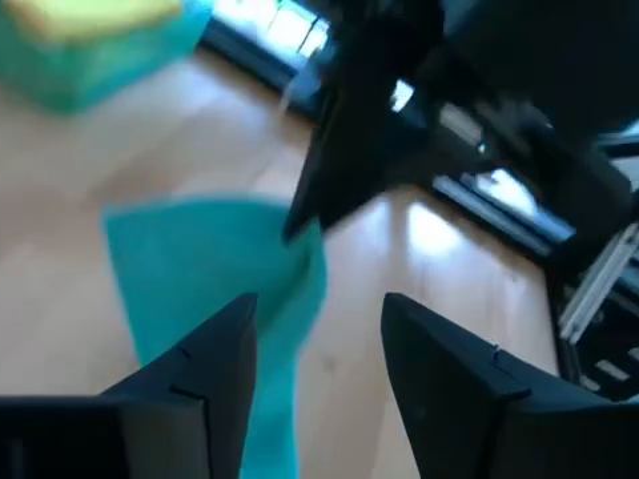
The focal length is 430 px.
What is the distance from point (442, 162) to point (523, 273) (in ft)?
1.495

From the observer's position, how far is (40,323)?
245 mm

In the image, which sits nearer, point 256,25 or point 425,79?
point 425,79

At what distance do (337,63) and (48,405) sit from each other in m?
0.140

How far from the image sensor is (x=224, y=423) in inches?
2.59

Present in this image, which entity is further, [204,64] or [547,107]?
[204,64]

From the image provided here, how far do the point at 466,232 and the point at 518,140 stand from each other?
0.406 metres

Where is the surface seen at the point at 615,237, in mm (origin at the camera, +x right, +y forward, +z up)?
(344, 531, 2)

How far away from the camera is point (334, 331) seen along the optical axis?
0.354 m

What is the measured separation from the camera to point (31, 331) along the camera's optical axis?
23.9cm

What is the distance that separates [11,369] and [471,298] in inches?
16.48

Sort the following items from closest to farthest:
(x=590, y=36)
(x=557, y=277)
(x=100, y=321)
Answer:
(x=590, y=36)
(x=100, y=321)
(x=557, y=277)

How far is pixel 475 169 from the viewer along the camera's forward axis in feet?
0.549

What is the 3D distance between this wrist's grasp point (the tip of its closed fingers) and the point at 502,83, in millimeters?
77

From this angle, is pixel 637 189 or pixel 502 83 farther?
pixel 637 189

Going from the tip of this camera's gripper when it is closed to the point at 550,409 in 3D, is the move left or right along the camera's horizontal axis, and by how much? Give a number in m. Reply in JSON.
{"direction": "right", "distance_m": 0.028}

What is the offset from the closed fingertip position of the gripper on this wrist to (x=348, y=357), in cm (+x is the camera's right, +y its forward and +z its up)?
(2.1, 23.4, -7.3)

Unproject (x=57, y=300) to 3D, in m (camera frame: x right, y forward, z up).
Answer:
(-0.166, 0.259, -0.038)

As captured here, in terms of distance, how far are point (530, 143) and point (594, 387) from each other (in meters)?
0.644

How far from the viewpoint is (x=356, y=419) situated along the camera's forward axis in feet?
1.022

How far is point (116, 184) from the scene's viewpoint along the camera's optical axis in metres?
0.339

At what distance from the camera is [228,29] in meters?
0.568

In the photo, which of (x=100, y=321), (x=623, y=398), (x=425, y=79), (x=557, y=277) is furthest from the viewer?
(x=623, y=398)

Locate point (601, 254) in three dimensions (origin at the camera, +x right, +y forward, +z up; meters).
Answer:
(0.332, 0.538, -0.018)

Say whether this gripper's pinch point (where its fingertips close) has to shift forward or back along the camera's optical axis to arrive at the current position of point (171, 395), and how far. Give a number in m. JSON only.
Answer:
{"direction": "back", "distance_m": 0.052}

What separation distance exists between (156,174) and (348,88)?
0.265 meters

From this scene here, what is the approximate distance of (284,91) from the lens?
21.58 inches
